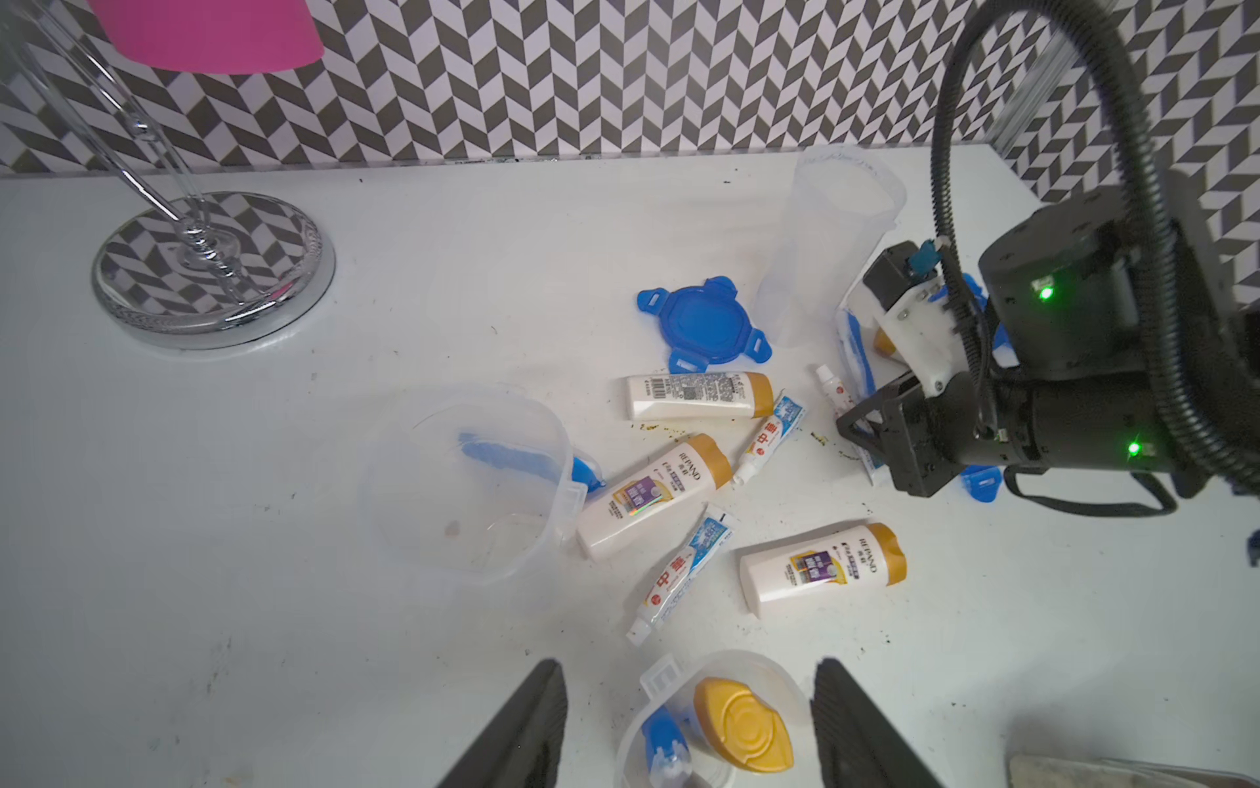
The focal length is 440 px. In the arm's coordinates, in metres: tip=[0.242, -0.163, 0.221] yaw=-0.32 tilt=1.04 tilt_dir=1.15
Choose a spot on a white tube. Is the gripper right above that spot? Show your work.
White tube: pixel (711, 534)
Spot straight below the gripper: (611, 701)
Gap right in the picture ~ 0.064 m
Gap up in the picture ~ 0.094 m
Picture right, in the arm's axes = (cos(yaw), sin(yaw)) = (cos(-0.32), sin(-0.32)) = (0.949, -0.315)
Picture up, in the arm's axes = (-sin(yaw), cos(yaw)) = (0.315, 0.949)
Move = gap right * picture right + gap up * picture up = 0.064 * (0.949, -0.315) + 0.094 * (0.315, 0.949) = (0.090, 0.069) m
Goal = tip + move = (0.242, -0.163) + (0.090, 0.069) = (0.332, -0.094) m
Distance to move = sqrt(0.090**2 + 0.069**2) = 0.113 m
Lined up (within 0.02 m)? 0.113 >= 0.02, so no
